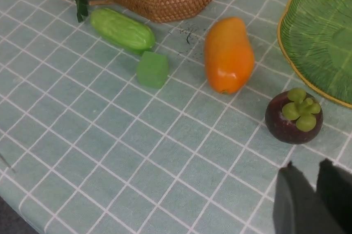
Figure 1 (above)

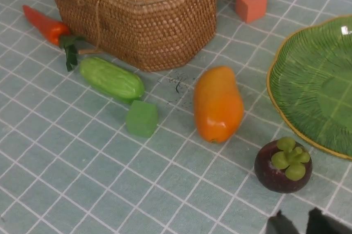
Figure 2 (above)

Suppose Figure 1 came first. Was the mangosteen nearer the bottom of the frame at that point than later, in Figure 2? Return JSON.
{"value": "no"}
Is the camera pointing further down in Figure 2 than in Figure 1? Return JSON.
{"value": "no"}
